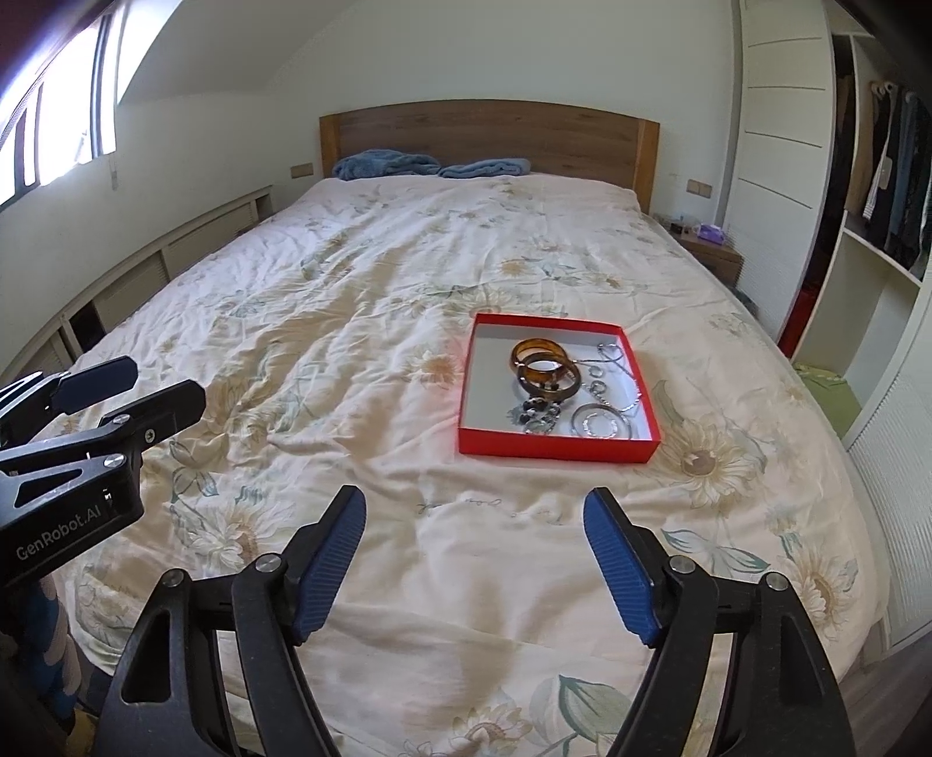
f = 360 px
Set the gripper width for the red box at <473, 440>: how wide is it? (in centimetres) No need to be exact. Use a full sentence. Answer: The span of the red box at <473, 440> from edge to edge is 22 centimetres.
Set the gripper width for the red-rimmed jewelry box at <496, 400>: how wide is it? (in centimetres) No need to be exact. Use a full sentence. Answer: The span of the red-rimmed jewelry box at <496, 400> from edge to edge is 22 centimetres.
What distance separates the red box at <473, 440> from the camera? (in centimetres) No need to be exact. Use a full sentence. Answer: From where the picture was taken, the red box at <473, 440> is about 34 centimetres away.
